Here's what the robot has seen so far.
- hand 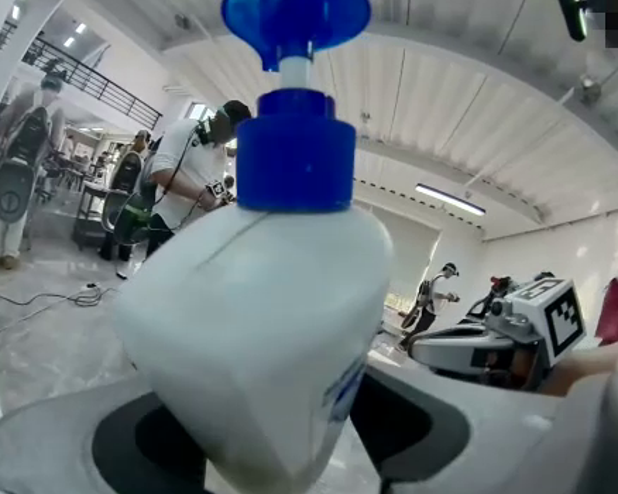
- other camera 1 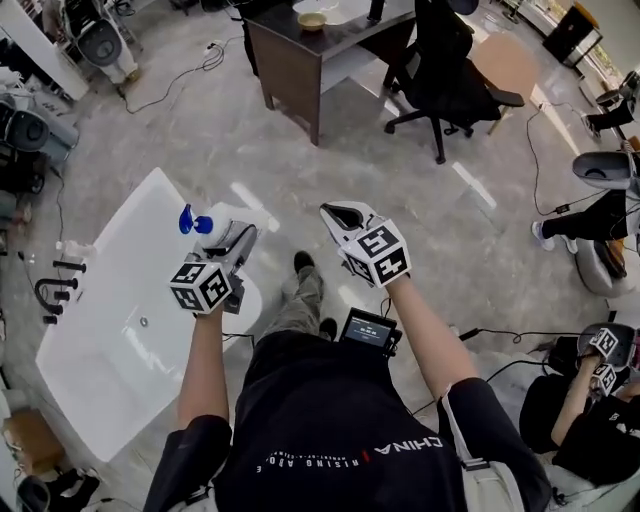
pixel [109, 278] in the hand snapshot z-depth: 1.58 m
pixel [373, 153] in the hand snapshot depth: 3.05 m
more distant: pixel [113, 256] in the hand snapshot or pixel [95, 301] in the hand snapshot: pixel [113, 256] in the hand snapshot
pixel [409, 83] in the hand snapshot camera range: 1.76 m
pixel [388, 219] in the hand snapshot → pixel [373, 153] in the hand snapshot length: 2.18 m
